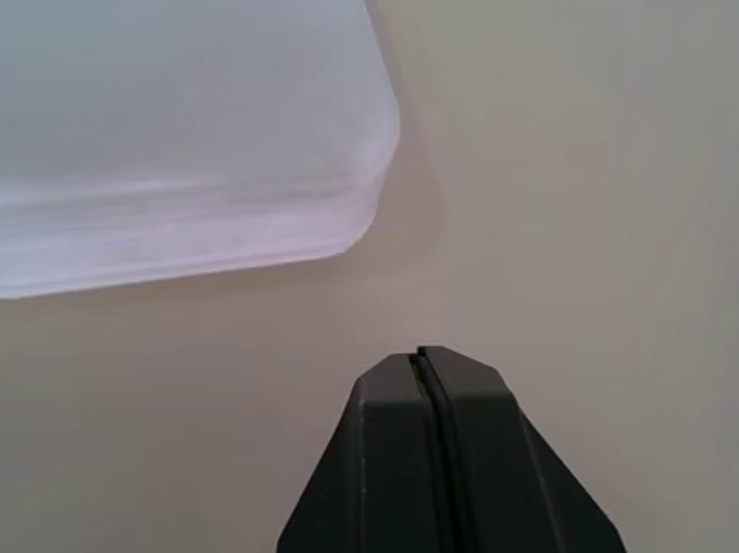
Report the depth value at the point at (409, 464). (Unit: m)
About 0.066 meters.
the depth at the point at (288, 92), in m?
It's about 0.114 meters away.
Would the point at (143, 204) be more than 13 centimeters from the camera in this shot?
no
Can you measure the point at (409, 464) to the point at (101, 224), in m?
0.063 meters or so.
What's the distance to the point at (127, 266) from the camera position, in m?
Somewhere near 0.116 meters.
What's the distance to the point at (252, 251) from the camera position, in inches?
The point at (252, 251) sits about 4.8 inches away.
